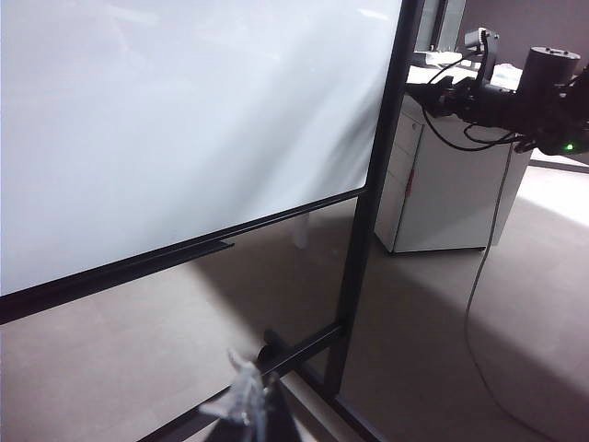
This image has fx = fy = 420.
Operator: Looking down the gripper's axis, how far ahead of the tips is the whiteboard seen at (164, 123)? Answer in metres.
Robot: 0.371 metres from the fingertips.
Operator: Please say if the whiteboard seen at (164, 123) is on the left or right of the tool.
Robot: Looks like left.
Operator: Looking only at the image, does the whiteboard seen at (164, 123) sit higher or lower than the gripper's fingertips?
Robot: The whiteboard seen at (164, 123) is higher in the image.
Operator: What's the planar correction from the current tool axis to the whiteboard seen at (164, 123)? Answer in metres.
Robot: Move the gripper 0.140 metres left and 0.044 metres down.
